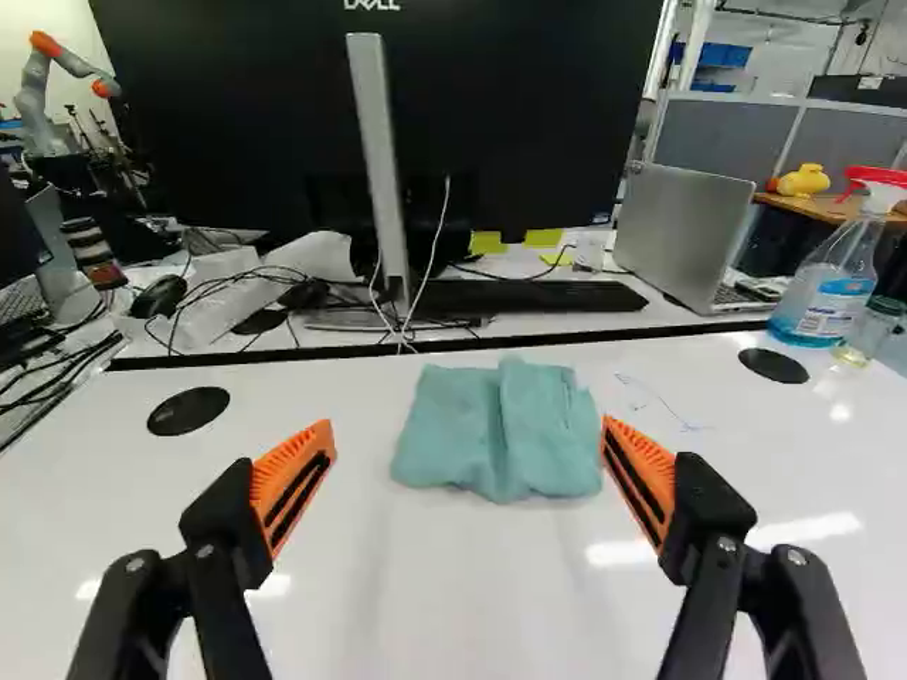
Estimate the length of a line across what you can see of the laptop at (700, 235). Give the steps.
Real size ≈ 23.1 cm
Endpoints: (689, 308), (711, 174)
Apparent size = √((711 - 689)² + (308 - 174)²) = 136 px
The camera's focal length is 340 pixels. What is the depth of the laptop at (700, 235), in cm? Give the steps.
Depth = focal length · real size / apparent size = 340 · 23.1 / 136 = 57.8 cm
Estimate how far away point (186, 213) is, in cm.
46.6
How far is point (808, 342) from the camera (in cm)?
54.9
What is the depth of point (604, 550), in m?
0.29
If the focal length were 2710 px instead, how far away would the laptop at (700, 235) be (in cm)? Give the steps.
Depth = focal length · real size / apparent size = 2710 · 23.1 / 136 = 460.3 cm
